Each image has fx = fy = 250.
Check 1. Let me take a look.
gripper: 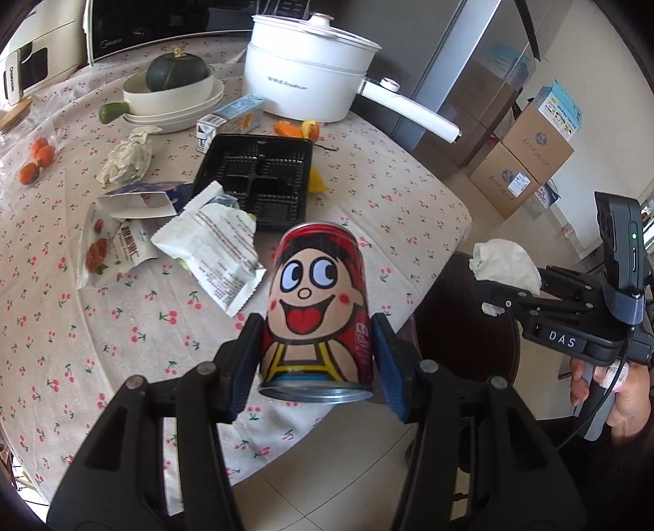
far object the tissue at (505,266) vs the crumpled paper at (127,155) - The crumpled paper.
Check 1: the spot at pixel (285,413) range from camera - 17.0 cm.
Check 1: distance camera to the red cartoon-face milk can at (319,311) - 9.7 cm.
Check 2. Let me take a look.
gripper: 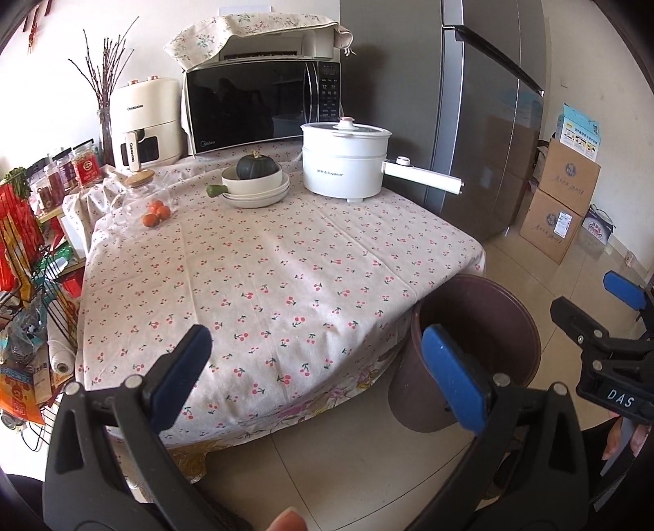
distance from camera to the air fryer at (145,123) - 52.0 cm.
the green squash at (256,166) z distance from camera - 54.6 cm.
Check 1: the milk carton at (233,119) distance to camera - 27.5 cm.
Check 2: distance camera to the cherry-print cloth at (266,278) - 38.9 cm.
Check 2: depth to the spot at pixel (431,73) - 50.3 cm.
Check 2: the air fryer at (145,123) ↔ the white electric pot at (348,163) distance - 58.5 cm.
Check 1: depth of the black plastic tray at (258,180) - 23.7 cm.
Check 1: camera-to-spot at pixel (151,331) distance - 17.2 cm.
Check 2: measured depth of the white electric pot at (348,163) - 54.6 cm.
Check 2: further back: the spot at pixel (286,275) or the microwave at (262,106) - The microwave at (262,106).
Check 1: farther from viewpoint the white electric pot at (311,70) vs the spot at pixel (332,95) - The spot at pixel (332,95).
